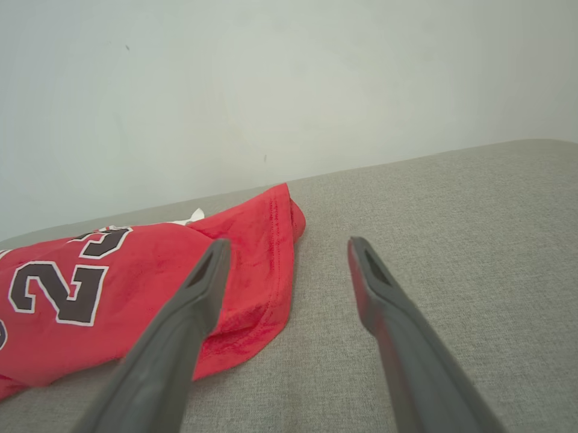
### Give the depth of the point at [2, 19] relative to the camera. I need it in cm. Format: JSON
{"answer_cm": 55.1}

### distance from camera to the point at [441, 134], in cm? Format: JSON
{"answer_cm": 56.3}

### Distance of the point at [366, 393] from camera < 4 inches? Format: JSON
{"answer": false}

